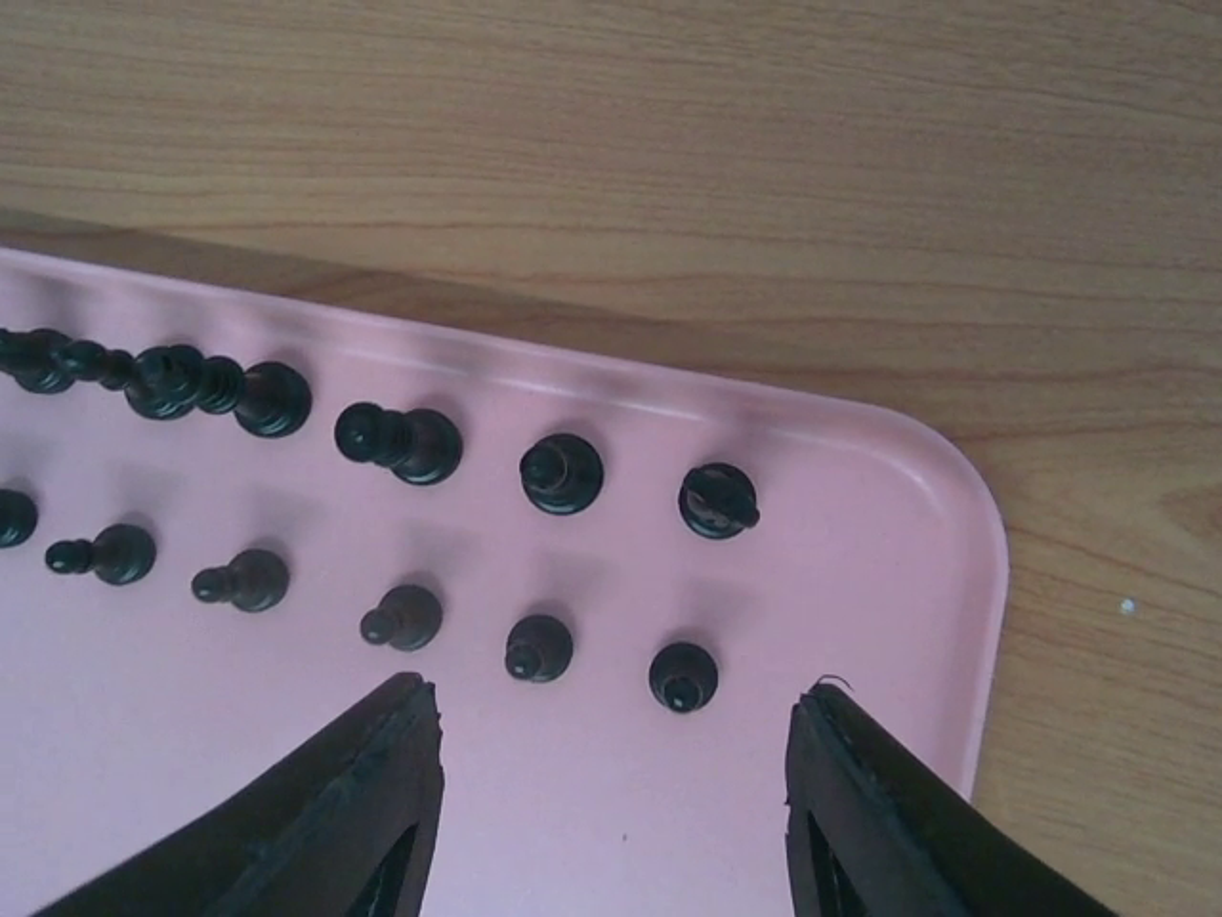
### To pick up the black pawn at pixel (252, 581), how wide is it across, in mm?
14 mm.

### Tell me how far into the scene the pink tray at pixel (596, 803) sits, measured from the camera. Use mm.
174 mm.

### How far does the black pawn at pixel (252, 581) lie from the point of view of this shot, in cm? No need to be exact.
18 cm.

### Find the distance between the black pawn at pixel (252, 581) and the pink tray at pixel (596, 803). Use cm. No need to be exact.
10 cm.

